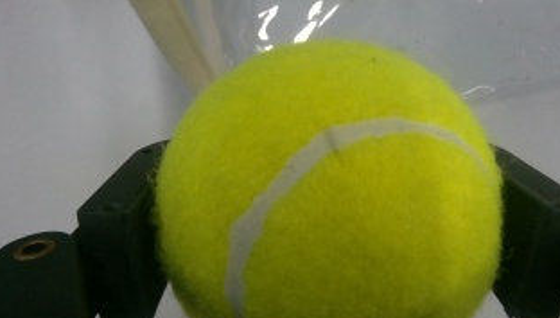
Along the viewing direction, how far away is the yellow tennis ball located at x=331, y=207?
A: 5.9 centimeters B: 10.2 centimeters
A
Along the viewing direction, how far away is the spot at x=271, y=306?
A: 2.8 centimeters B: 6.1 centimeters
B
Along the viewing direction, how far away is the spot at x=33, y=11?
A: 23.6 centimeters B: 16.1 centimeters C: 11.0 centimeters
A
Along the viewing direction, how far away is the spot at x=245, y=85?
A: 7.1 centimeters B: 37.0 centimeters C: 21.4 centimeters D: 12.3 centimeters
A
